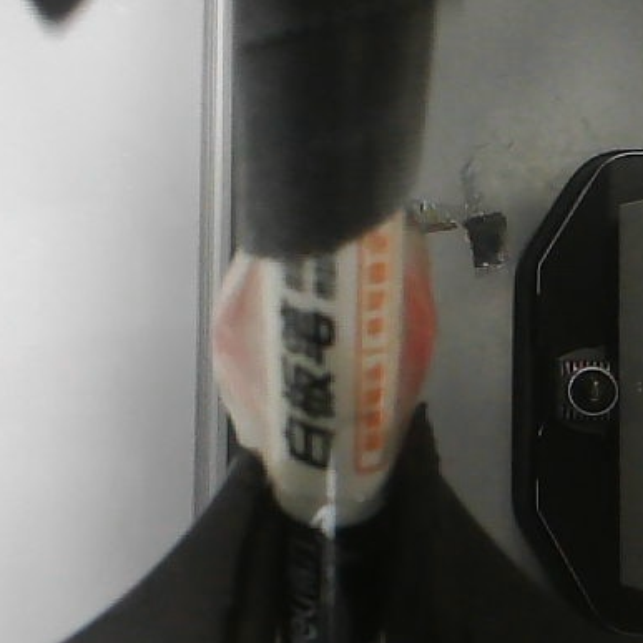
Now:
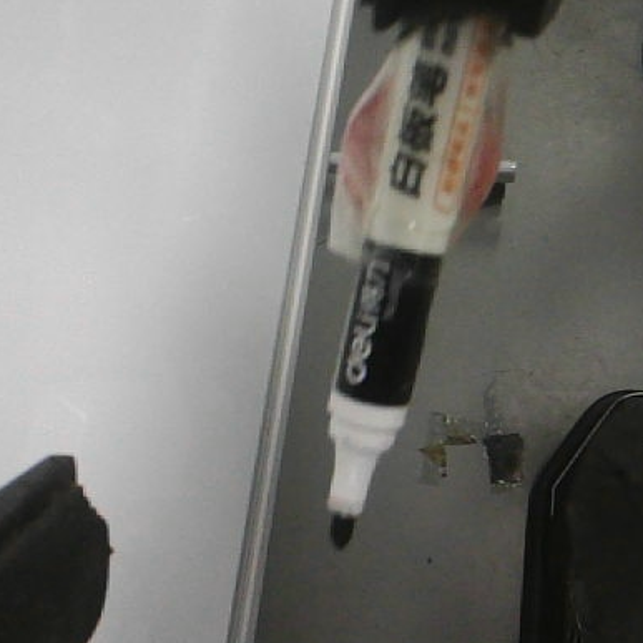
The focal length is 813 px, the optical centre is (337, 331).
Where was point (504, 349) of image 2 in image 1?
[479, 122]
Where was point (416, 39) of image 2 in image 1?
moved
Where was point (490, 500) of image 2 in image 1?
[475, 285]
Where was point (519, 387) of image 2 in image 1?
[498, 162]
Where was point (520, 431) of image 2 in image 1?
[503, 209]
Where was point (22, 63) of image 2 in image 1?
out of view
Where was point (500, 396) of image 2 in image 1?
[479, 174]
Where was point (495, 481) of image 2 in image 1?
[479, 264]
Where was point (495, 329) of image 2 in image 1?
[469, 100]
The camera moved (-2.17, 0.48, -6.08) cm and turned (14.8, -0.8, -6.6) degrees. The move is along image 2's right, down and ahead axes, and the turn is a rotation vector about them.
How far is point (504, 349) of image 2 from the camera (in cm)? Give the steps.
In image 1: (479, 122)
Lens distortion: small
Without the rotation = (479, 122) rotated by (-14.8, 0.8, 6.6) degrees = (497, 353)
Parallax in x = 497 - 504 = -7 px, too small to triangulate
Depth ~ 114.3 cm
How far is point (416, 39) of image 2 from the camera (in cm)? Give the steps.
In image 1: it moved, so can't triangulate
Depth ~ 13.5 cm
